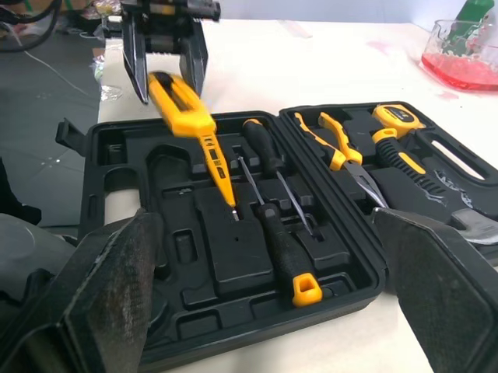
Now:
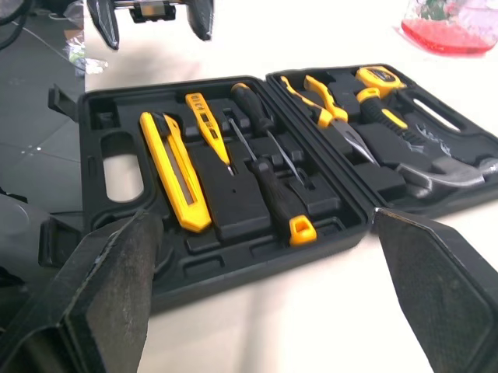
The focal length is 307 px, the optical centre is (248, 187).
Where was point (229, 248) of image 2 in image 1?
[228, 303]
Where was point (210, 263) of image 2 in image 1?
[206, 319]
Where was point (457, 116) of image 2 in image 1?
[479, 162]
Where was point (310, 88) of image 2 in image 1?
[324, 126]
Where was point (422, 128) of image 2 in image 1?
[442, 175]
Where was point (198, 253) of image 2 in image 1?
[193, 308]
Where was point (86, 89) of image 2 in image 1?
[98, 120]
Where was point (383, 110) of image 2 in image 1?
[400, 153]
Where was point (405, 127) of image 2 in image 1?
[423, 173]
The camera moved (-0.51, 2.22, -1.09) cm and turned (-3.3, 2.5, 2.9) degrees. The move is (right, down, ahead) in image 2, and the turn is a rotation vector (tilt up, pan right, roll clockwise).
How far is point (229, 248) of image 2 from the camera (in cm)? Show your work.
Match in image 1: (228, 303)
Lens distortion: small
Without the rotation = (228, 303) rotated by (3.3, -2.5, -2.9) degrees = (220, 285)
Parallax in y = 285 − 248 = 37 px
Pixels from centre = 285 − 187 = 98 px
Depth = (focal length × move down − pixels from centre × move ahead) ÷ parallax = (307 × 2.22 − 98 × (-1.09)) ÷ 37 = (681.54 − (-106.82)) ÷ 37 = 788.36 ÷ 37 = 21.3 cm
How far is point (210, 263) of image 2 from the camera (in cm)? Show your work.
Match in image 1: (206, 319)
Lens distortion: small
Without the rotation = (206, 319) rotated by (3.3, -2.5, -2.9) degrees = (200, 302)
Parallax in y = 302 − 263 = 39 px
Pixels from centre = 302 − 187 = 115 px
Depth = (focal length × move down − pixels from centre × move ahead) ÷ parallax = (307 × 2.22 − 115 × (-1.09)) ÷ 39 = (681.54 − (-125.35)) ÷ 39 = 806.89 ÷ 39 = 20.7 cm
